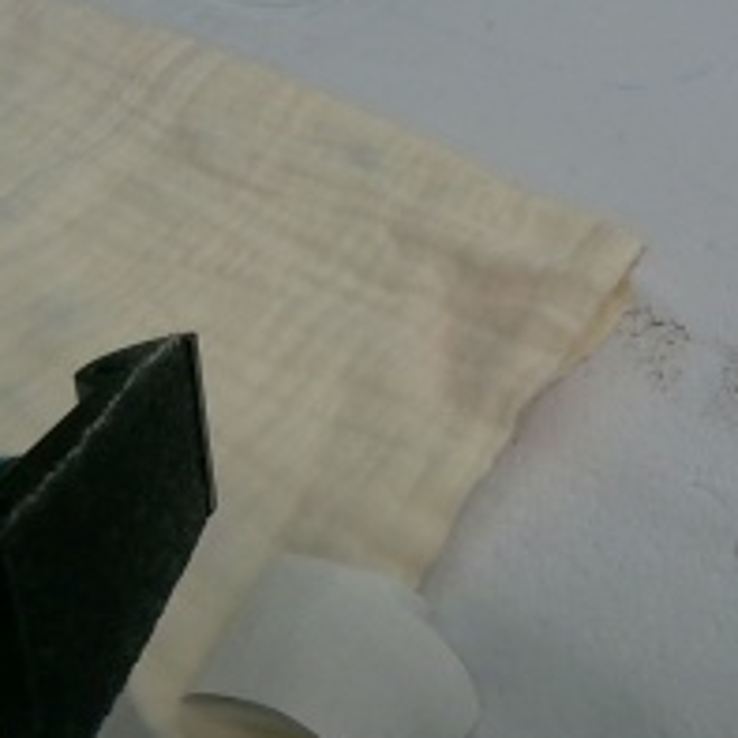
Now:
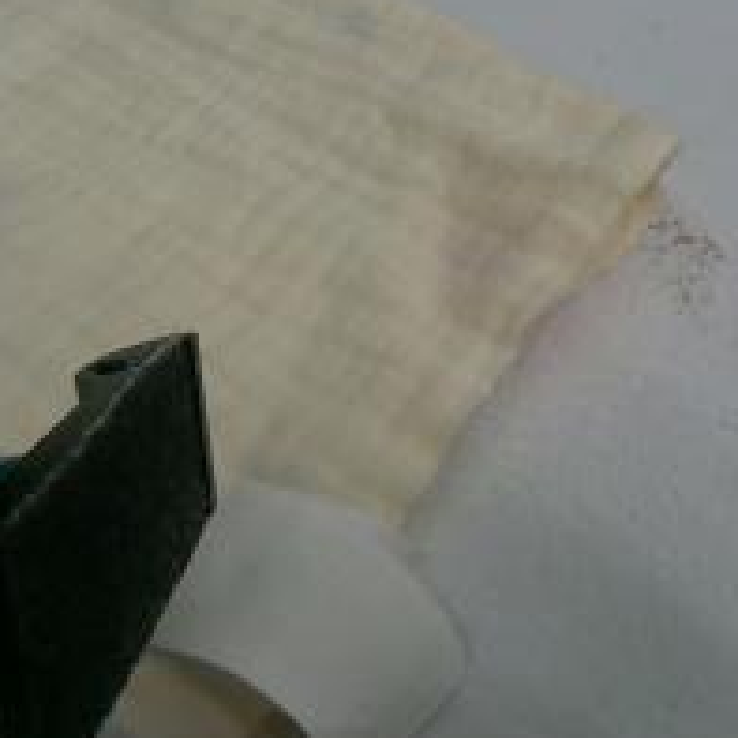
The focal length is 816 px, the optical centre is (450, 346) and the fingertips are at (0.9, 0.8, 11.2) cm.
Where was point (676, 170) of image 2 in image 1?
[644, 265]
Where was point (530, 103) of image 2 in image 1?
[514, 217]
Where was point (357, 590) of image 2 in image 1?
[382, 642]
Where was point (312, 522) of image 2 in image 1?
[340, 585]
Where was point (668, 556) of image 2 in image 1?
[654, 603]
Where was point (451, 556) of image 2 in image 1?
[462, 613]
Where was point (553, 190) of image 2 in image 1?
[538, 291]
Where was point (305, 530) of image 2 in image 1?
[334, 591]
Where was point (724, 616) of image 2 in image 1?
[707, 654]
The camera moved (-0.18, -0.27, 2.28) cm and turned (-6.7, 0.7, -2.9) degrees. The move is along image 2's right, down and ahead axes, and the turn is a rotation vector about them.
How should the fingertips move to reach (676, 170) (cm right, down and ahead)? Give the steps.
In image 1: (644, 265)
Lens distortion: small
Corrected for the turn = (644, 265) rotated by (6.7, -0.7, 2.9) degrees = (643, 177)
Parallax in x = 643 - 676 = -33 px
Pixels from centre = 643 - 450 = 193 px
Depth = (focal length * move right - pixels from centre * move ahead) / parallax = (816 * (-0.18) - 193 * 2.28) / (-33) = (-146.88 - 440.04) / (-33) = -586.92 / (-33) = 17.8 cm
Right of the camera = (x - centre x) * depth / focal length = (676 - 450) * 17.8 / 816 = 4.9 cm
Down from the camera = (y - centre y) * depth / focal length = (170 - 346) * 17.8 / 816 = -3.8 cm
From the fingertips = (right, down, depth) - fingertips = (4.9, -3.8, 17.8) - (0.9, 0.8, 11.2) = (4.0, -4.6, 6.6) cm
Between the fingers? no
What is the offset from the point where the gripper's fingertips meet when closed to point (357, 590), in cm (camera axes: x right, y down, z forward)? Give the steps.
In image 1: (382, 642)
Lens distortion: small
Corrected for the turn = (382, 642) rotated by (6.7, -0.7, 2.9) degrees = (362, 534)
Parallax in y = 534 - 590 = -56 px
Pixels from centre = 534 - 346 = 188 px
Depth = (focal length * move down - pixels from centre * move ahead) / parallax = (816 * (-0.27) - 188 * 2.28) / (-56) = (-220.32 - 428.64) / (-56) = -648.96 / (-56) = 11.6 cm
Right of the camera = (x - centre x) * depth / focal length = (357 - 450) * 11.6 / 816 = -1.3 cm
Down from the camera = (y - centre y) * depth / focal length = (590 - 346) * 11.6 / 816 = 3.5 cm
From the fingertips = (right, down, depth) - fingertips = (-1.3, 3.5, 11.6) - (0.9, 0.8, 11.2) = (-2.2, 2.7, 0.4) cm
Between the fingers? no
